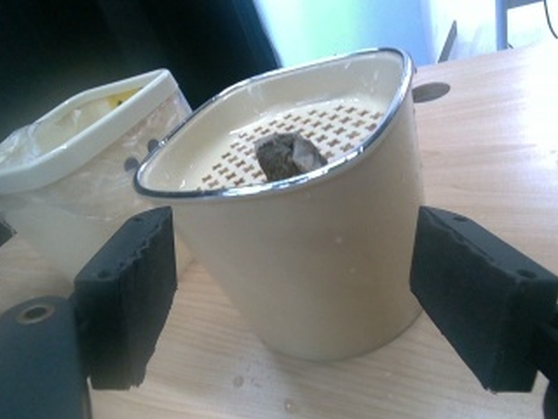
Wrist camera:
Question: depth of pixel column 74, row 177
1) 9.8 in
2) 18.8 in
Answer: 1) 9.8 in

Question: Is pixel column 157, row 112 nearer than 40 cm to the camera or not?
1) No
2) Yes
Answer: 2) Yes

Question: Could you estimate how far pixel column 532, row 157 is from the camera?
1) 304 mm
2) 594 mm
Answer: 1) 304 mm

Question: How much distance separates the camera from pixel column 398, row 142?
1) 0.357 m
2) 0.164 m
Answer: 2) 0.164 m

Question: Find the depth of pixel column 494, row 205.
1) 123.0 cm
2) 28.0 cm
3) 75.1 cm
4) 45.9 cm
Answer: 2) 28.0 cm

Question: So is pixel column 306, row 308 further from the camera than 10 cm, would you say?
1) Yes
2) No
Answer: 1) Yes

